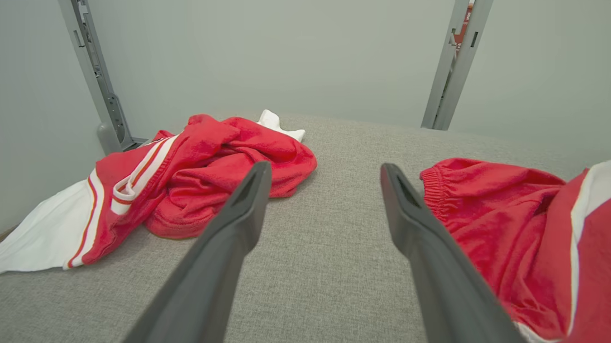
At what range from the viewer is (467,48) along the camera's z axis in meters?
0.623

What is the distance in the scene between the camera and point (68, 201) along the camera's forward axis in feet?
0.986

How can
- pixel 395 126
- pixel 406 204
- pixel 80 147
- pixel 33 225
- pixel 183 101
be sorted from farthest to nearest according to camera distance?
pixel 183 101, pixel 80 147, pixel 395 126, pixel 33 225, pixel 406 204

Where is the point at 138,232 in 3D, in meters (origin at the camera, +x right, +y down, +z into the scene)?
(-0.153, 0.056, 0.255)

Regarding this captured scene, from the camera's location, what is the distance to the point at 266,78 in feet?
2.480

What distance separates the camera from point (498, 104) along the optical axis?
0.677 m

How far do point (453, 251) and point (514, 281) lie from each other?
166 millimetres

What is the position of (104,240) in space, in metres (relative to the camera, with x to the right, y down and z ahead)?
(-0.163, 0.056, 0.225)

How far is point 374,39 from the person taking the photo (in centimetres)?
64.9

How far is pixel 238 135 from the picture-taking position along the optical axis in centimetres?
33.1

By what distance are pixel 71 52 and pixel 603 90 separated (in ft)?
4.070

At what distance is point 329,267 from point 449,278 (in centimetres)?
17.3

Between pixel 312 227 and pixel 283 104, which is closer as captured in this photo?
pixel 312 227

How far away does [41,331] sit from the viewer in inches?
7.45

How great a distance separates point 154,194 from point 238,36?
0.584m

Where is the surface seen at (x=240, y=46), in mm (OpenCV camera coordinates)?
(-173, -337, 718)

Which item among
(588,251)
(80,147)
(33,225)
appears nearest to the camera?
(588,251)

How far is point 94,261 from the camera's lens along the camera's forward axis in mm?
222

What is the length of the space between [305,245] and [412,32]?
60.9cm

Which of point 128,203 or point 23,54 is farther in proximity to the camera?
point 23,54

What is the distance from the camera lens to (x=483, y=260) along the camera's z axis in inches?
8.19

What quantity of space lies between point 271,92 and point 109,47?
1.662 ft
